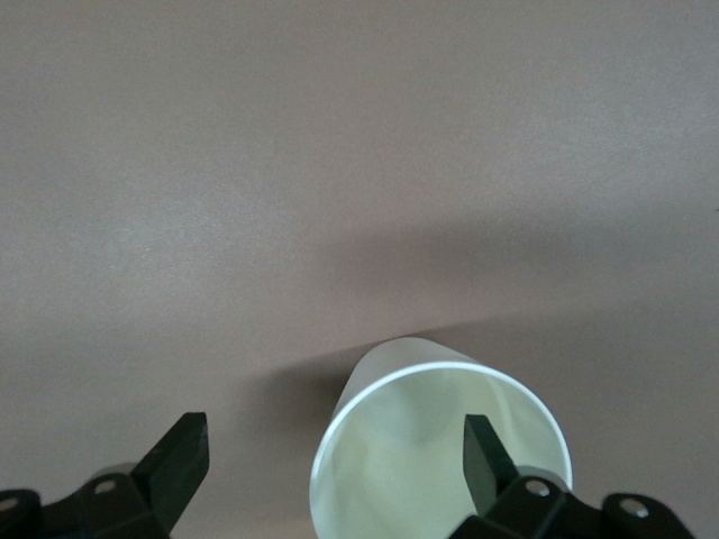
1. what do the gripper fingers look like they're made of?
they look like black plastic or dark-coated metal, with metal screws.
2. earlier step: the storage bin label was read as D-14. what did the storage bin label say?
it said D-14
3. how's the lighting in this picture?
it's fairly dim and soft, with faint shadows and a slight sheen on the surface.
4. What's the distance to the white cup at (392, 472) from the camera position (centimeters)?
18.9
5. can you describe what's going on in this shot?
a white cup is near the bottom of the view with its open end facing the camera, on a plain greyish surface. two black gripper fingers come in from the bottom edge, and the right one overlaps the cup's opening. the rest of the surface looks empty.
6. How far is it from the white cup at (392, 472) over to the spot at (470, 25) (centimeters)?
20.4
